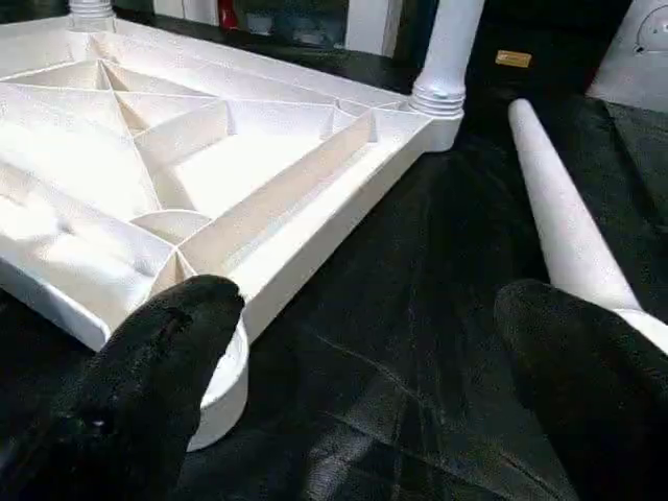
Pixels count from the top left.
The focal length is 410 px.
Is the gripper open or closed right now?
The gripper is open, with its two fingers spread apart.
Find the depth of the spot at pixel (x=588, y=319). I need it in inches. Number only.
2.9
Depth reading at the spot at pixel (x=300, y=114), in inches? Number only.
16.0
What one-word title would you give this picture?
Assembly
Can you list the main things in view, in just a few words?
Upturned white ribbed tabletop, white legs, black covering, dark gripper fingers
